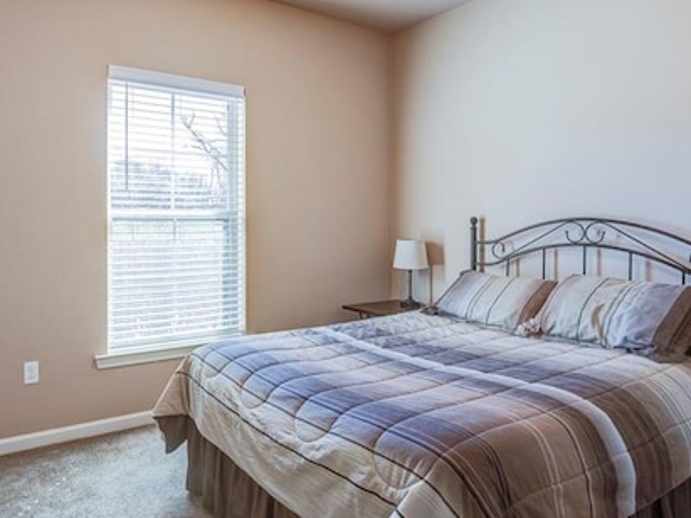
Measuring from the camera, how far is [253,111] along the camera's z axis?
350 cm

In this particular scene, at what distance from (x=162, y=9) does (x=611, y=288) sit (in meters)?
2.90

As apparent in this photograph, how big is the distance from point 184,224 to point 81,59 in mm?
1112

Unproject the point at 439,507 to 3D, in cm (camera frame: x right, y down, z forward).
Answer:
(21, 56, 130)

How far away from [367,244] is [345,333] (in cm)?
168

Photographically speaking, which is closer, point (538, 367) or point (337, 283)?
point (538, 367)

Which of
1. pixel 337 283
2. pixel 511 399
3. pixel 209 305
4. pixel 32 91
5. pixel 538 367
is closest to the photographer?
pixel 511 399

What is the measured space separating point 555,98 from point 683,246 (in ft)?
3.53

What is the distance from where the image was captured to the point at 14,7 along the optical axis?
258cm

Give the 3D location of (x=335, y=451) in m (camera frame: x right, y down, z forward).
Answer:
(-0.04, 0.53, 1.54)

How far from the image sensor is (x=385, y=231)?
4.36 m

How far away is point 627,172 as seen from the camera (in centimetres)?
299

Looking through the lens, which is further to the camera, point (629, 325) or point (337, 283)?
point (337, 283)

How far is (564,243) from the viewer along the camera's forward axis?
10.8 feet

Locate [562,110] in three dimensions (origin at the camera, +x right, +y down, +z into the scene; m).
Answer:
(1.26, -0.88, 3.24)

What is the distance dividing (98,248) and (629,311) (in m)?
2.68

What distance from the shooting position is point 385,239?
436 centimetres

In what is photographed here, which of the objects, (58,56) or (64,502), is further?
(58,56)

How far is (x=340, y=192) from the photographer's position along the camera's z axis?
404 centimetres

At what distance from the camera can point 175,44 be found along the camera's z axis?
313 cm

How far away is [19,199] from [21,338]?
74 centimetres

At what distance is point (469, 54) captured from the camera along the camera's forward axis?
3.71 m

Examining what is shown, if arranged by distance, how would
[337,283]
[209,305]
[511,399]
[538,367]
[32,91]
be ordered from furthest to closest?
[337,283] → [209,305] → [32,91] → [538,367] → [511,399]
